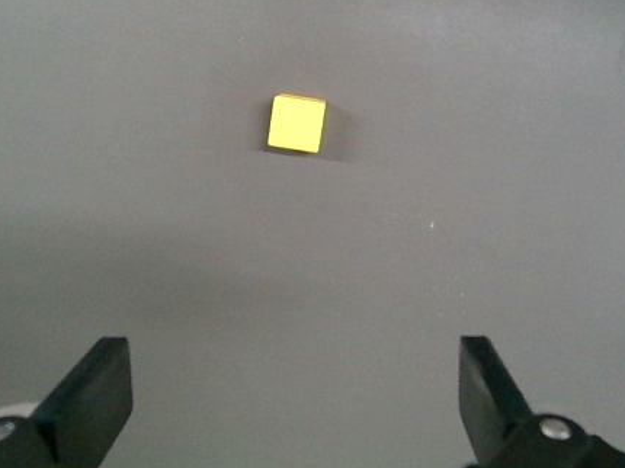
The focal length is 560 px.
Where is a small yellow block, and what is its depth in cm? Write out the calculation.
Location: (295, 130)
Endpoints: (292, 148), (301, 97)
Apparent span = sqrt((301 - 292)^2 + (148 - 97)^2) = 52 px
Real span ≈ 5.1 cm
Distance = focal length * real span / apparent span = 560 * 5.1 / 52 = 54.9 cm
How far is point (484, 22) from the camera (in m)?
0.59
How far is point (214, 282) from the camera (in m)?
0.62
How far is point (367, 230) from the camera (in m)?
0.61
